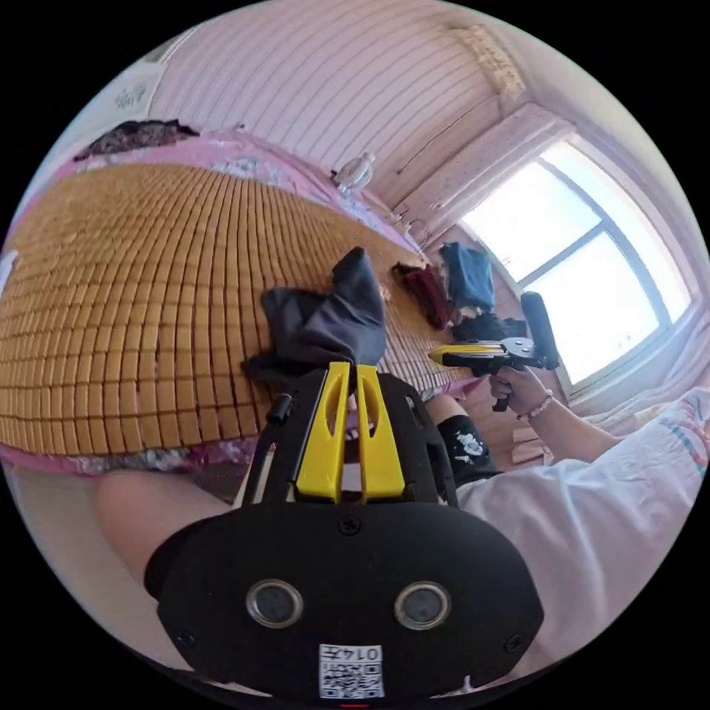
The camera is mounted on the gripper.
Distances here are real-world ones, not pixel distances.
Prompt: How far from the point at (521,435) is the point at (534,459)? Round it.
Response: Approximately 1 foot

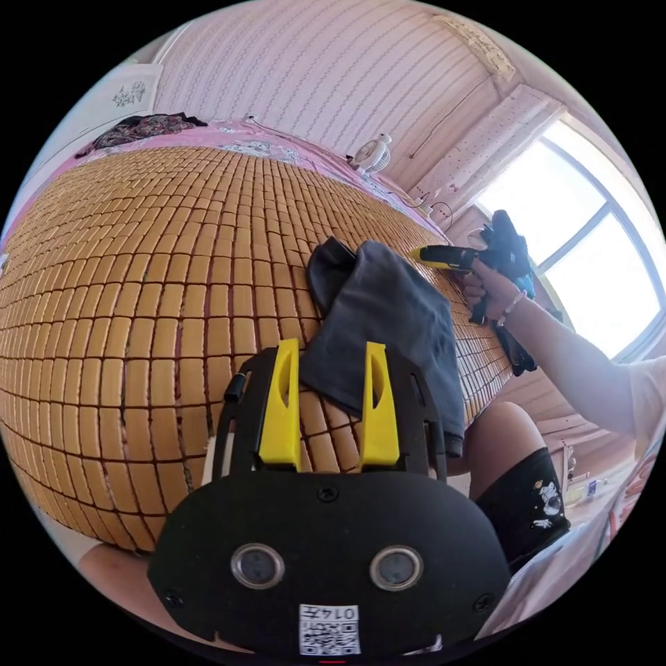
Prompt: How far from the point at (385,419) is the point at (235,241)? Round it.
Response: Approximately 1 foot

